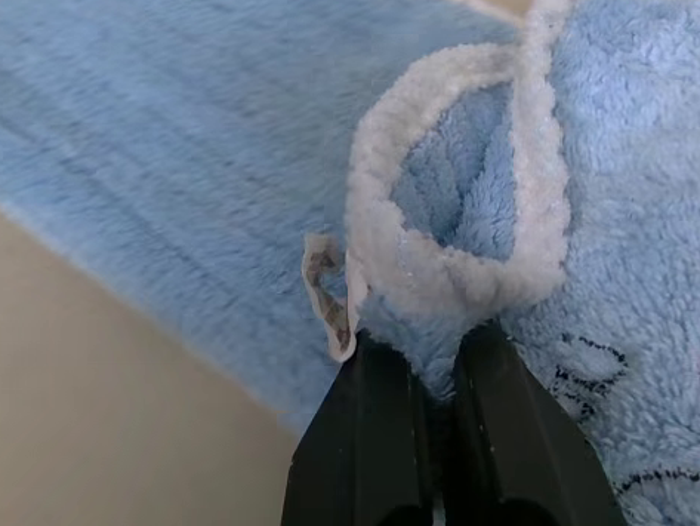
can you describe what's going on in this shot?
a gripper is pinching the edge of a fluffy cloth that has a pale border and some dark stitching on it. more soft fabric stretches out behind it, over a plain beige surface.
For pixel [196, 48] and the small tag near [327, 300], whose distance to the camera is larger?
pixel [196, 48]
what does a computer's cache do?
it keeps often-used data close by so it can be reached faster.
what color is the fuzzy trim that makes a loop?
white or off-white
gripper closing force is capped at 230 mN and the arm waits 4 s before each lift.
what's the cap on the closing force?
230 mN
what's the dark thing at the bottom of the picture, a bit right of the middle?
it's a pair of black gripper fingers.
